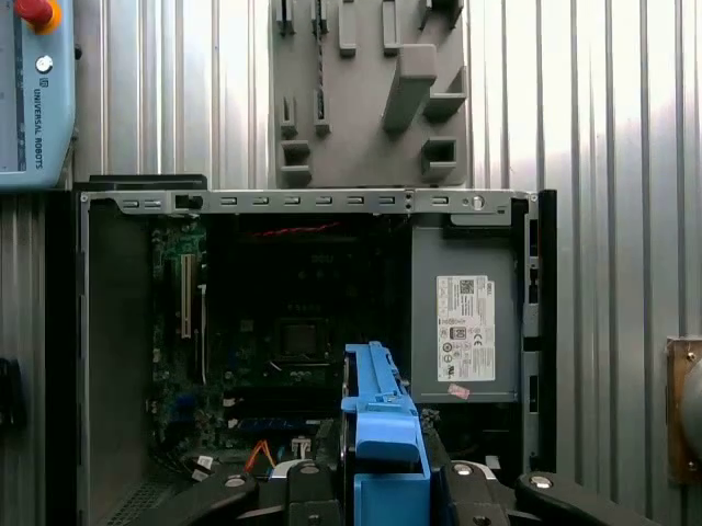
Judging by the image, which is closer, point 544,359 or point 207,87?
point 544,359

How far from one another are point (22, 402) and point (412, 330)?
43.7 cm

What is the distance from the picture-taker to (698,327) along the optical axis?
1.558 ft

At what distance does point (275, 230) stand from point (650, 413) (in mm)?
459

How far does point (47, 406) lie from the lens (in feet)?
0.978

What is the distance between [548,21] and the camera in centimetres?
47.6

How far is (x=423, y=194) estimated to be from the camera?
304mm

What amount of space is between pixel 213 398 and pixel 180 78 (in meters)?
0.348

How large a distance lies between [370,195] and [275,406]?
258mm

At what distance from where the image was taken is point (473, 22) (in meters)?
0.476

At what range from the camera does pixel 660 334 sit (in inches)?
18.67

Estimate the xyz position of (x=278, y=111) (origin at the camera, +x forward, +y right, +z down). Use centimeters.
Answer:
(46.0, -7.7, -16.7)

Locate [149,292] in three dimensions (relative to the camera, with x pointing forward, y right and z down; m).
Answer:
(0.452, -0.211, 0.025)

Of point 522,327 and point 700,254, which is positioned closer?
point 522,327

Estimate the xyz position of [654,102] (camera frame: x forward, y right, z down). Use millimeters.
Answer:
(475, 336, -183)

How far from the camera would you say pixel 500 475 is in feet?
1.053

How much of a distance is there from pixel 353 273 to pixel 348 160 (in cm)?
12.1

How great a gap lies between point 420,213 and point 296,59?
0.875ft

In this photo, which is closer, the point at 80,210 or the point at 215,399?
the point at 80,210

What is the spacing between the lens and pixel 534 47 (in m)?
0.476

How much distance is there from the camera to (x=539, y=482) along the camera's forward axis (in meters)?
0.105
